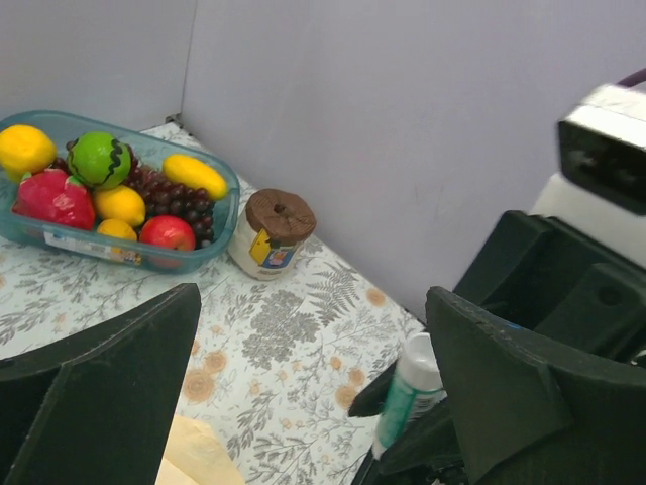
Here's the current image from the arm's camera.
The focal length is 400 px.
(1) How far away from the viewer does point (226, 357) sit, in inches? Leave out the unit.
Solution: 22
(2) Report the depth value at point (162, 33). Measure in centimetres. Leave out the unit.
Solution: 73
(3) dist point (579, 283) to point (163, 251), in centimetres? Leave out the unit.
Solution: 49
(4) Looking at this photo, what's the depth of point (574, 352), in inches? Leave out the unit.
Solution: 3
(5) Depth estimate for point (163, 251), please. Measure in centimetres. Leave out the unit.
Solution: 54
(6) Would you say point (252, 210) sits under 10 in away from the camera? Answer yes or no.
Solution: No.
